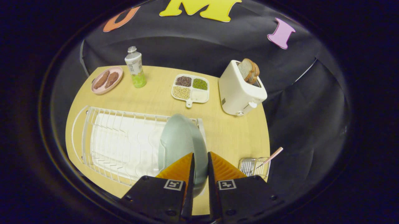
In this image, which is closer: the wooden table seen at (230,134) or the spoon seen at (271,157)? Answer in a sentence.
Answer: Measured from the camera, the closer of the wooden table seen at (230,134) and the spoon seen at (271,157) is the spoon.
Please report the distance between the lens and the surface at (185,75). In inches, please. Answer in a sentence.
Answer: The estimated depth of the surface at (185,75) from the camera is 19.1 in.
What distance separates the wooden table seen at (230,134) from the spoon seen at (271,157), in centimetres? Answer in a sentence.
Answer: Taking depth into account, the wooden table seen at (230,134) and the spoon seen at (271,157) are 21.5 cm apart.
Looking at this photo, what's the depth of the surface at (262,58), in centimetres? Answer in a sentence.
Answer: From the lens, the surface at (262,58) is about 43.3 cm away.
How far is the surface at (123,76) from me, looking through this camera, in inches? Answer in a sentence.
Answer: The distance between the lens and the surface at (123,76) is 15.1 in.
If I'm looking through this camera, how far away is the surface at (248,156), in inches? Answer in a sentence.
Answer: Looking through the camera, the surface at (248,156) is about 14.7 in away.
